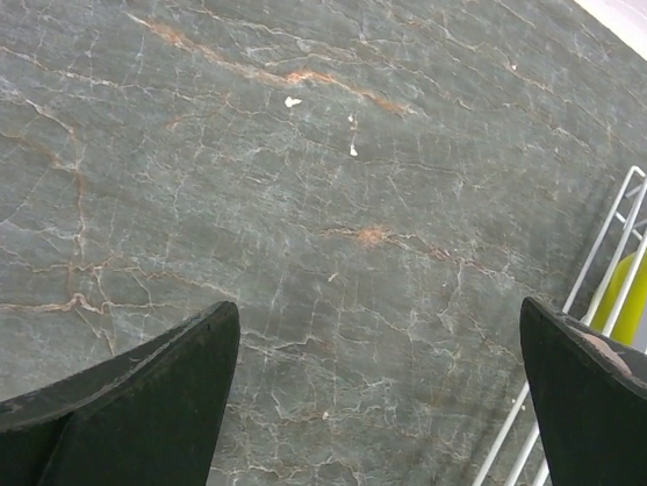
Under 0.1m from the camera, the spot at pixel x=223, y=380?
No.
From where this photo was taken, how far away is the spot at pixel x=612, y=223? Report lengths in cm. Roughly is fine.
About 37cm.
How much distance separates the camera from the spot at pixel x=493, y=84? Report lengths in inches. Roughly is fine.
About 15in.
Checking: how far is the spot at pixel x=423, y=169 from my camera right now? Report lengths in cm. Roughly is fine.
About 32cm.
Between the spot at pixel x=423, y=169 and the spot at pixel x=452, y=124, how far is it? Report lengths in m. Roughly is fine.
About 0.05m.
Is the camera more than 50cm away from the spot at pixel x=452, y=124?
No.
